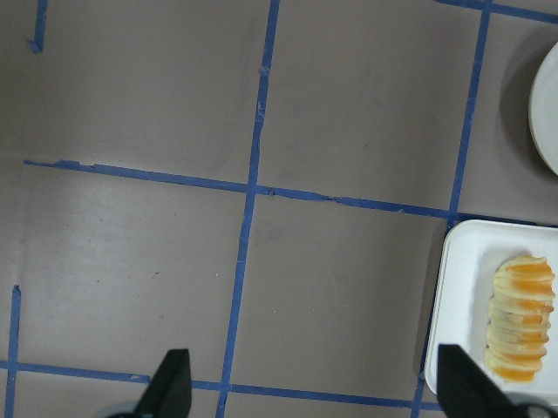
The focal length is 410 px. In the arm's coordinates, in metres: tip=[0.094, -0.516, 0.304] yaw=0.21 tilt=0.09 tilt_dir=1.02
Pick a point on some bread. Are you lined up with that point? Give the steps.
Bread: at (520, 305)
Spot straight below the gripper: (275, 247)
Error right in the picture ≈ 0.271 m
Error up in the picture ≈ -0.070 m
Picture right, in the arm's axes = (cos(yaw), sin(yaw)) = (cos(0.21), sin(0.21)) = (0.978, 0.208)
Picture up, in the arm's axes = (-sin(yaw), cos(yaw)) = (-0.208, 0.978)
Move = error right × picture right + error up × picture up = 0.271 × (0.978, 0.208) + (-0.070) × (-0.208, 0.978) = (0.280, -0.012) m
New position = tip + move = (0.094, -0.516) + (0.280, -0.012) = (0.374, -0.528) m
Distance to move = √(0.280² + (-0.012)²) = 0.280 m
Lined up (within 0.02 m)? 0.280 ≥ 0.02, so no
